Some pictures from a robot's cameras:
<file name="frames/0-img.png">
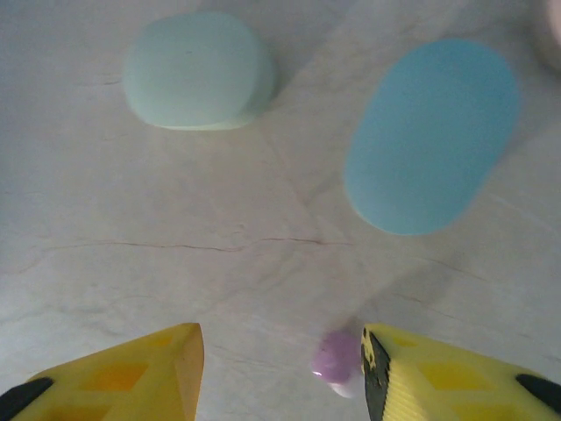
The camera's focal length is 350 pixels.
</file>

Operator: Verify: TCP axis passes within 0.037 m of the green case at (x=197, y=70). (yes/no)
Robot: No
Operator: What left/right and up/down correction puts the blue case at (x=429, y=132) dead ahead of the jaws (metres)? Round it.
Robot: right: 0.04; up: 0.05
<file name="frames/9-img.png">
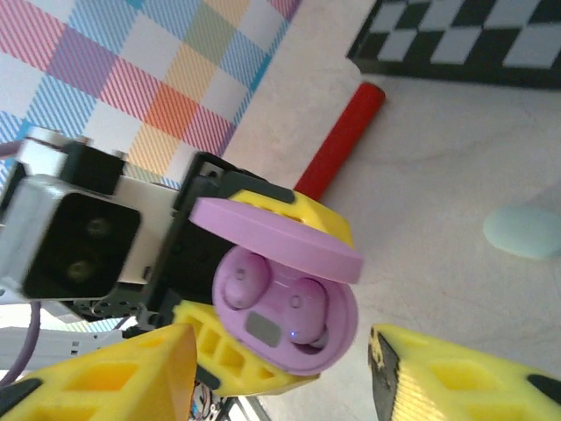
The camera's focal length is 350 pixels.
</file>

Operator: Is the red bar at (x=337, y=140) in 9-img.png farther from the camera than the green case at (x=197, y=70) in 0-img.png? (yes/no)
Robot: Yes
